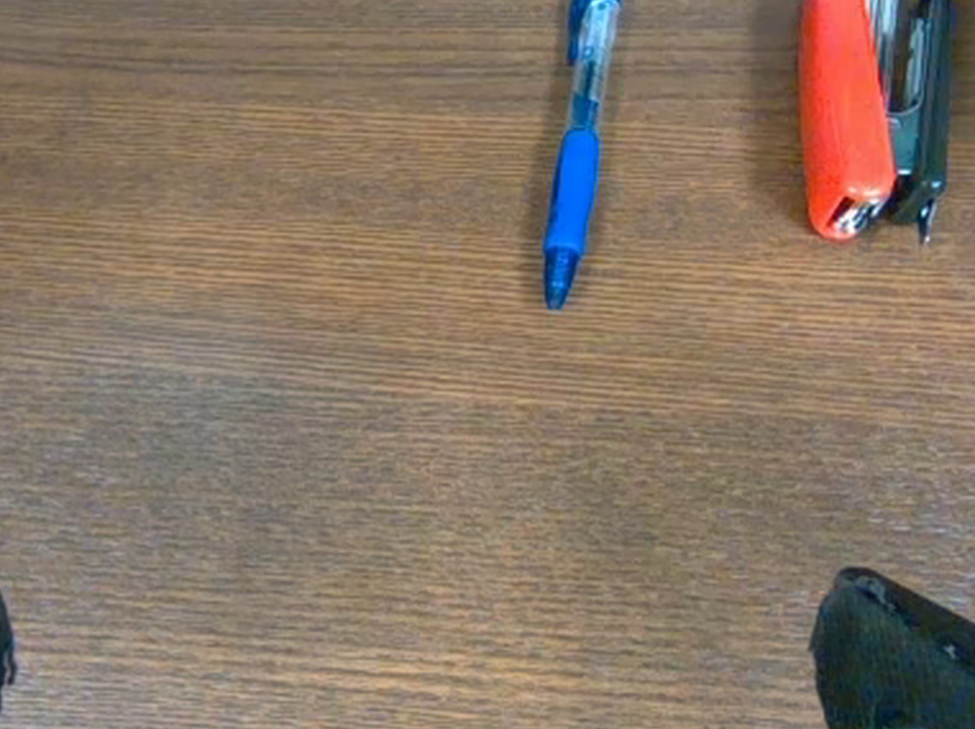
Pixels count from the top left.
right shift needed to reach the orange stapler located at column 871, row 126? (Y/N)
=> Y
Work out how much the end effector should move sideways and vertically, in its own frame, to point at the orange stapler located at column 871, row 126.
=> To center the orange stapler located at column 871, row 126 on the tool axis, the gripper moves 122 millimetres right and 20 millimetres up.
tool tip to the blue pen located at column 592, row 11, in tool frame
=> To get to the blue pen located at column 592, row 11: 55 millimetres right, 43 millimetres up and 213 millimetres forward.
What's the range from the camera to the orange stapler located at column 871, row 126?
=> It's about 224 millimetres away.
